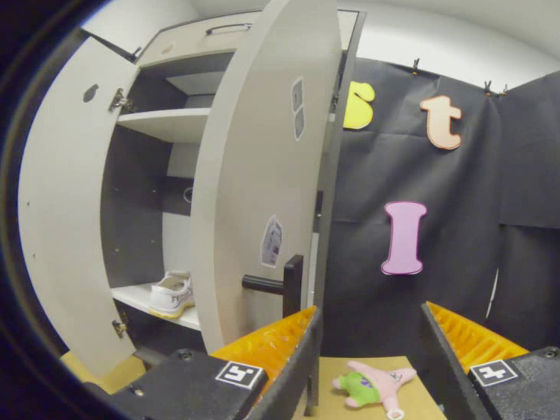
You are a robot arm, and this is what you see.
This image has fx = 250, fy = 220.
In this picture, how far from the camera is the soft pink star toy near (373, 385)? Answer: 51.7 cm
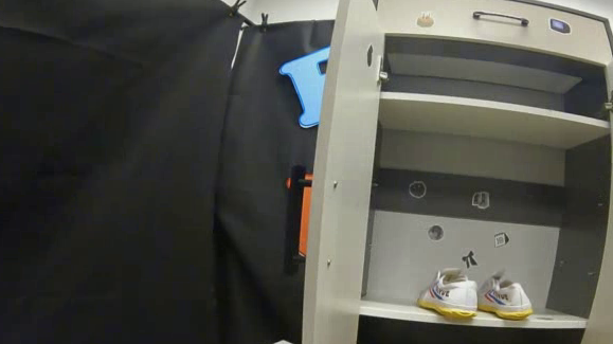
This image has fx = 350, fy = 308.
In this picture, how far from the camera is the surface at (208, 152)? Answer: 111.1 cm
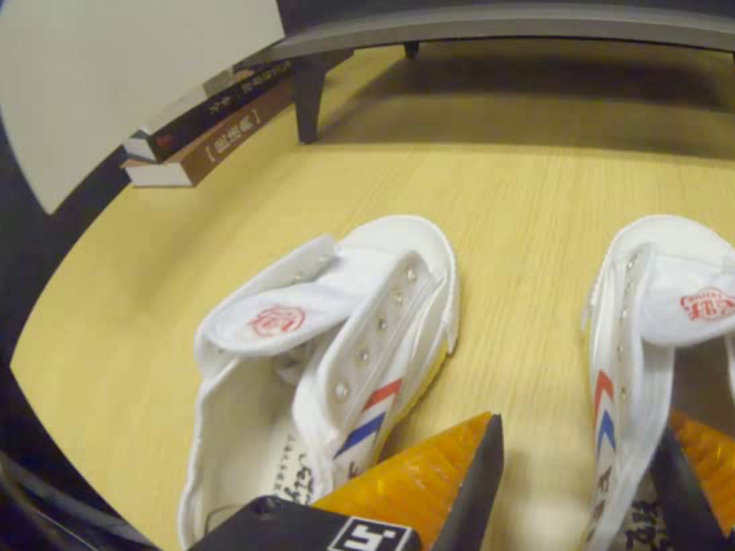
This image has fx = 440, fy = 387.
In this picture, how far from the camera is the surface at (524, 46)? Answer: 48.7 cm
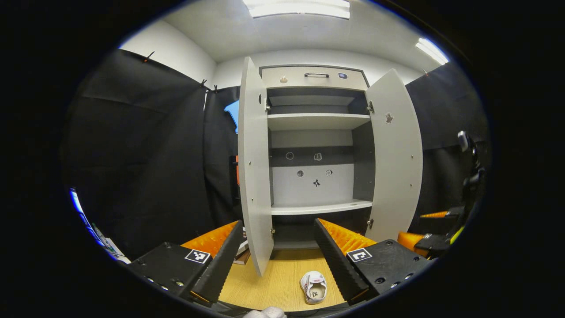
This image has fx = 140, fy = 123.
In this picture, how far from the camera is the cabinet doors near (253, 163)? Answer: 33.8 cm
